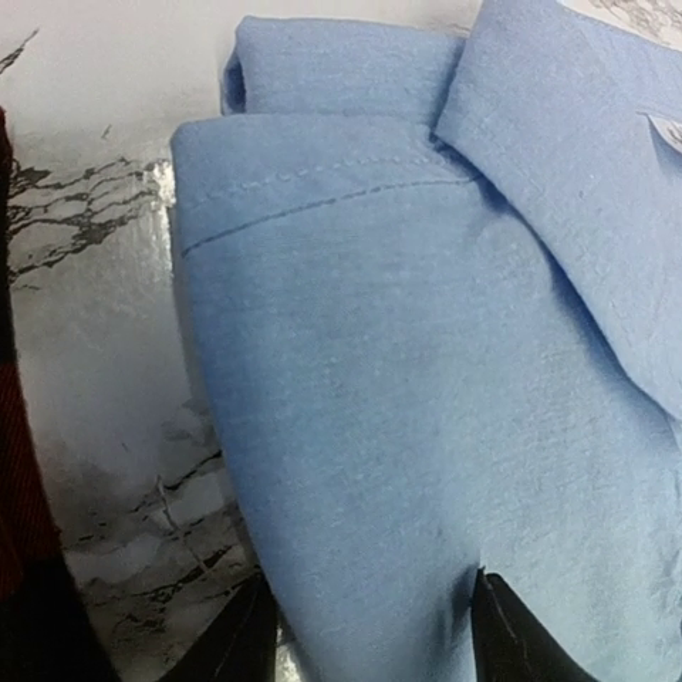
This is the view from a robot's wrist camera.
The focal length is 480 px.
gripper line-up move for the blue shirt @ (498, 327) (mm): right 21 and up 57
